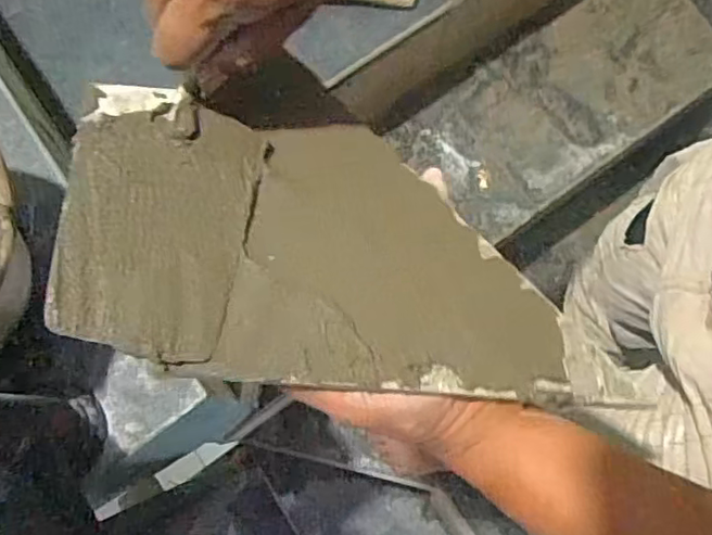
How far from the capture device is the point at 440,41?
3.699ft

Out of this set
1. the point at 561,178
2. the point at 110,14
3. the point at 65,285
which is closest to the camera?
the point at 65,285

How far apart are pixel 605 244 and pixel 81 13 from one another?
0.763 m

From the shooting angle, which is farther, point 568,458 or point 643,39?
point 643,39

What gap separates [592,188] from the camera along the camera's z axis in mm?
1301

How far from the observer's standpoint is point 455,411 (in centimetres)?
36.6

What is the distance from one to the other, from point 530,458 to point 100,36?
0.827 metres

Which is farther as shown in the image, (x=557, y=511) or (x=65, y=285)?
(x=557, y=511)

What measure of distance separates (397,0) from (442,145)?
278 millimetres

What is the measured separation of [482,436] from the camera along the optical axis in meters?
0.364

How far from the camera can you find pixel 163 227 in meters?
0.330

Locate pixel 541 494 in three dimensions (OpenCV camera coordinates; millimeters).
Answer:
(95, 116, 348)

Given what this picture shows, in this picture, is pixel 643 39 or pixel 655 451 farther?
pixel 643 39

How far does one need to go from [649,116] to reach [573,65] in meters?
0.153

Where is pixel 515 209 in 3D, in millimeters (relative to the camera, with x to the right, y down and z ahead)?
(252, -92, 1074)

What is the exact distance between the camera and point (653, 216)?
0.680 meters

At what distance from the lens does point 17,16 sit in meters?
0.909

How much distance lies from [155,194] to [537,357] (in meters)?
0.223

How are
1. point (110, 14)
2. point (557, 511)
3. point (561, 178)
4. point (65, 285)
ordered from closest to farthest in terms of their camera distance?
point (65, 285) → point (557, 511) → point (110, 14) → point (561, 178)

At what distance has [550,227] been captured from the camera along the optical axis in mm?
1310

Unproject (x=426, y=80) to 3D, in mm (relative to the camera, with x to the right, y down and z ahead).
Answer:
(120, -323, 1157)

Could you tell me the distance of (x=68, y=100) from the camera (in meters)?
0.885

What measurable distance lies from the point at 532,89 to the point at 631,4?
254mm
